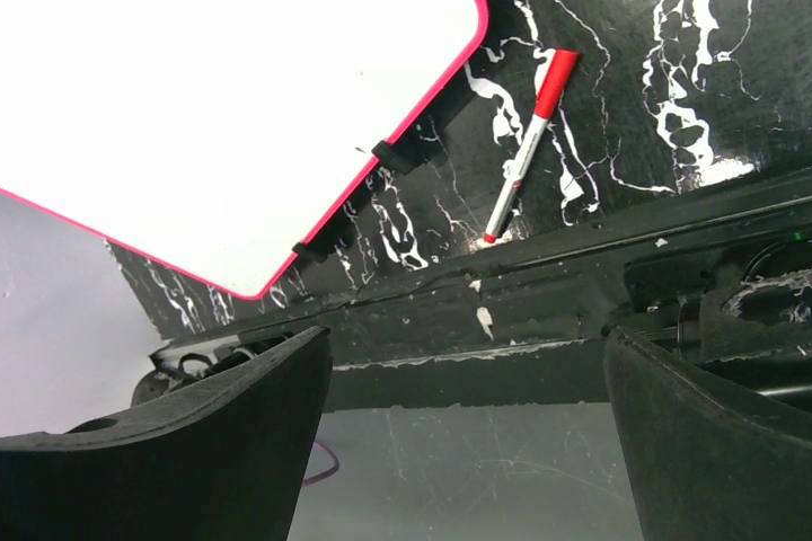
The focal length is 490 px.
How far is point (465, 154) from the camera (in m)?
0.352
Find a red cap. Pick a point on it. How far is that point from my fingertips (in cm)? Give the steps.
Where the fingertips would meet: pixel (446, 333), depth ≈ 14.9 cm
Red cap: pixel (565, 56), depth ≈ 28.0 cm
Ahead = object depth - fingertip depth = 28.0 - 14.9 = 13.1 cm
Right of the fingertips ≈ 6.2 cm
Down from the fingertips ≈ -14.3 cm
Total distance = √(ahead² + right² + down²) = √(13.1² + 6.2² + (-14.3)²) = 20.4 cm
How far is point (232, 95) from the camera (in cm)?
33.0
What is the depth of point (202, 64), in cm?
31.3
